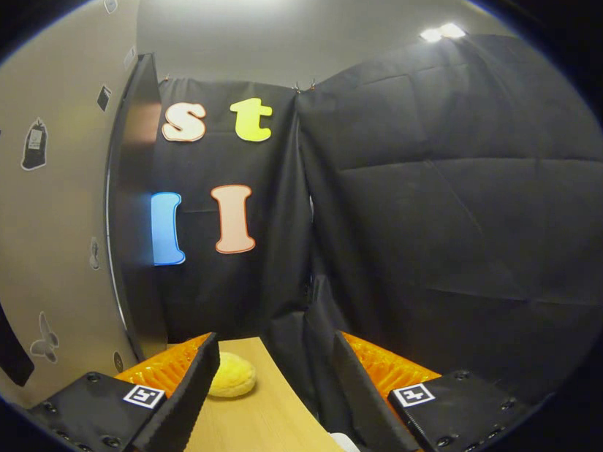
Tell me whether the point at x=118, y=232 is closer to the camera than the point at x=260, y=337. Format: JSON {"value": true}
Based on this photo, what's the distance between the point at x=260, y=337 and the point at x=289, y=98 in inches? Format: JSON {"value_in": 48.4}
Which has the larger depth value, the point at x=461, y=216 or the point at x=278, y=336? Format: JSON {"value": "point at x=278, y=336"}
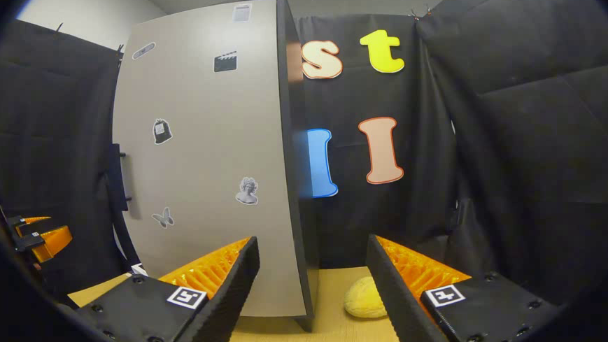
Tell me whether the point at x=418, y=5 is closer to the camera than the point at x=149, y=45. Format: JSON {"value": false}
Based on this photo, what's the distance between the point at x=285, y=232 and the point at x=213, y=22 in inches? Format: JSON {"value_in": 18.9}
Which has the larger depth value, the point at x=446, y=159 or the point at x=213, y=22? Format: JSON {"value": "point at x=446, y=159"}
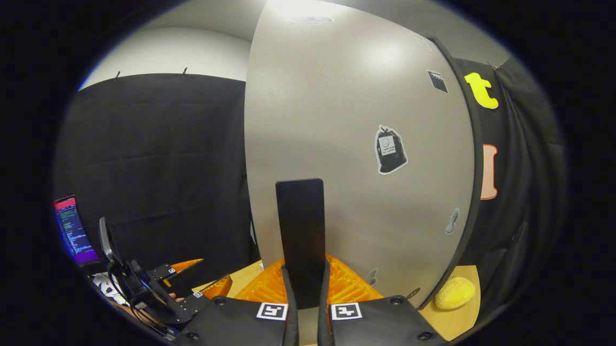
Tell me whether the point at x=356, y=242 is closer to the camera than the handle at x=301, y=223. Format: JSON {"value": false}
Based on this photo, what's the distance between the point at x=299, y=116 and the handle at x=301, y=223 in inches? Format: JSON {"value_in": 4.1}
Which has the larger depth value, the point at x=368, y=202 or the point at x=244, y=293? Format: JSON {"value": "point at x=368, y=202"}
